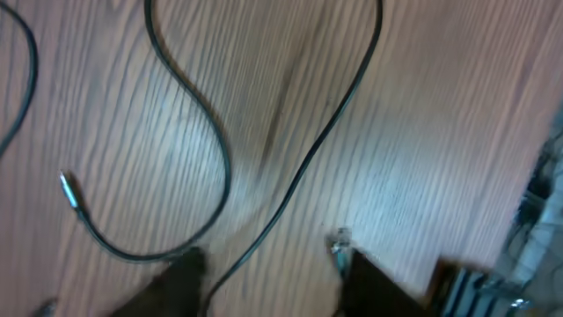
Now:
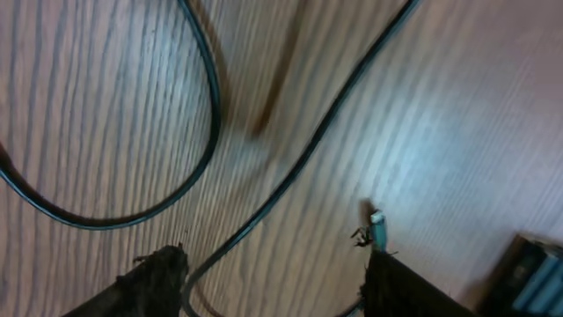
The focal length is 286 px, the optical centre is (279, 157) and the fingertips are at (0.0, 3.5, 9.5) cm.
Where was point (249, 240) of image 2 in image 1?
[248, 267]
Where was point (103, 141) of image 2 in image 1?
[152, 200]
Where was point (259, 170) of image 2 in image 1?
[255, 215]
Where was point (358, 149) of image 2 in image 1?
[320, 197]
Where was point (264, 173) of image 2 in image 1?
[258, 217]
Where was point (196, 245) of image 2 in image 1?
[211, 272]
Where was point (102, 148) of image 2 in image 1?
[151, 204]
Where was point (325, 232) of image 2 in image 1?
[302, 261]
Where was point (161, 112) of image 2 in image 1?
[191, 179]
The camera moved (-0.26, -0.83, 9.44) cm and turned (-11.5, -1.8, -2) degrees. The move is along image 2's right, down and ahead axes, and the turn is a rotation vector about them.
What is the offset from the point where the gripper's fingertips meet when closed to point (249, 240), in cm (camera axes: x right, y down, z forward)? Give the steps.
In image 1: (248, 267)
Lens distortion: small
With the camera's turn undone = (248, 267) rotated by (11.5, 1.8, 2) degrees = (256, 204)
Disparity in y = 204 − 240 = -36 px
Pixels from centre = 204 − 157 = 47 px
Depth = (focal length × move down − pixels from centre × move ahead) / disparity = (286 × (-0.83) − 47 × 9.44) / (-36) = (-237.38 − 443.68) / (-36) = -681.06 / (-36) = 18.9 cm
Right of the camera = (x − centre x) × depth / focal length = (249 − 279) × 18.9 / 286 = -2.0 cm
Down from the camera = (y − centre y) × depth / focal length = (240 − 157) × 18.9 / 286 = 5.5 cm
From the fingertips = (right, down, depth) − fingertips = (-2.0, 5.5, 18.9) − (0.0, 3.5, 9.5) = (-2.0, 2.0, 9.4) cm
Would the fingertips close on that exact spot? no
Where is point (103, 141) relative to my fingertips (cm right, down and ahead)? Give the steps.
In image 1: (152, 200)
Lens distortion: small
With the camera's turn undone = (152, 200) rotated by (11.5, 1.8, 2) degrees = (163, 138)
Disparity in x = 163 − 103 = 60 px
Pixels from centre = 163 − 279 = -116 px
Depth = (focal length × move right − pixels from centre × move ahead) / disparity = (286 × (-0.26) − (-116) × 9.44) / 60 = (-74.36 − (-1095.04)) / 60 = 1020.68 / 60 = 17.0 cm
Right of the camera = (x − centre x) × depth / focal length = (103 − 279) × 17.0 / 286 = -10.5 cm
Down from the camera = (y − centre y) × depth / focal length = (141 − 157) × 17.0 / 286 = -1.0 cm
From the fingertips = (right, down, depth) − fingertips = (-10.5, -1.0, 17.0) − (0.0, 3.5, 9.5) = (-10.5, -4.5, 7.5) cm
Would the fingertips close on that exact spot? no
